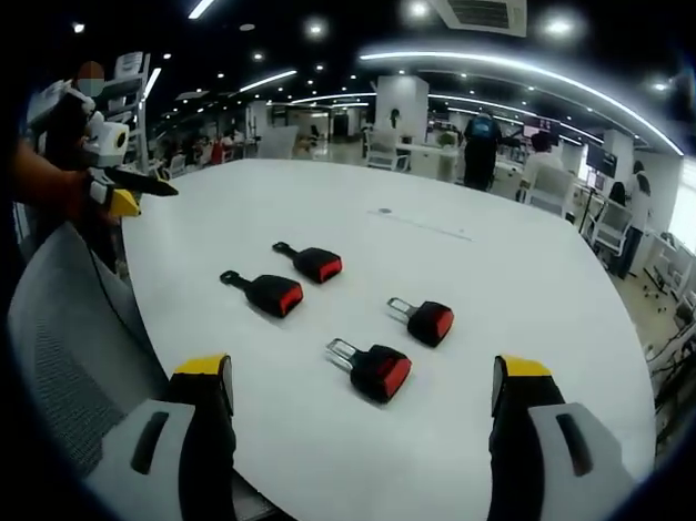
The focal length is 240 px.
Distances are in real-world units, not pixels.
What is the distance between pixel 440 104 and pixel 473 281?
5.987 meters

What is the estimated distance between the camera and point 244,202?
2.441 ft

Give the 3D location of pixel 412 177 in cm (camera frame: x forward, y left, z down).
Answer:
(105.7, -31.0, -40.0)

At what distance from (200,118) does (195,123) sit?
18.7cm

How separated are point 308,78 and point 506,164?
5235mm

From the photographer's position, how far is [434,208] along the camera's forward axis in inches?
26.51

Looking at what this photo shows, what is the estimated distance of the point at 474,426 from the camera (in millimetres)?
160

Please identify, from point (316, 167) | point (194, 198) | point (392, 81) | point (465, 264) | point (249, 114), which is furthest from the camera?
point (249, 114)

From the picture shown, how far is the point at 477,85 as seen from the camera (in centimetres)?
370.4

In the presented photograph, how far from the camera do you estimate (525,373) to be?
54 millimetres

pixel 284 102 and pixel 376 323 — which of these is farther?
pixel 284 102

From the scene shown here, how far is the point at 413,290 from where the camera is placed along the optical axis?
1.134ft

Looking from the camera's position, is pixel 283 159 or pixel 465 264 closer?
pixel 465 264

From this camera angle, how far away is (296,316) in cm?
30.1

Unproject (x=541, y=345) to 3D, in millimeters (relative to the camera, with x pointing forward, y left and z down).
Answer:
(227, -267, 119)

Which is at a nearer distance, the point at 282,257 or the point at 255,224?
the point at 282,257

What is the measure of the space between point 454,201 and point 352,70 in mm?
5740

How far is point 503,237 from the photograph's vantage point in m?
0.514

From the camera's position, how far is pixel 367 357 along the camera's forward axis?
217mm

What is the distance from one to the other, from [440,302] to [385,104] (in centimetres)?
553.6

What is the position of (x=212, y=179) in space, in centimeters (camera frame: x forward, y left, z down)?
(125.2, 86.3, -51.6)

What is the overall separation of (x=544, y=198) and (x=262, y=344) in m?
2.755

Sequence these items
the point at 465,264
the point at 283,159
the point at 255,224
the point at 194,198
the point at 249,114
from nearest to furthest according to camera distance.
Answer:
the point at 465,264 → the point at 255,224 → the point at 194,198 → the point at 283,159 → the point at 249,114
